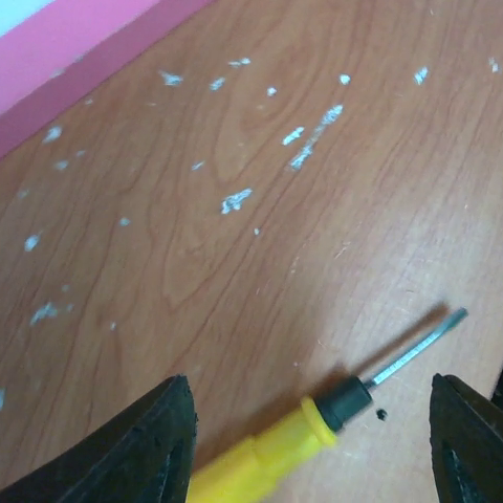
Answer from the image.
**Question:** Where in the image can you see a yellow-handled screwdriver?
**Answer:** x=288, y=440

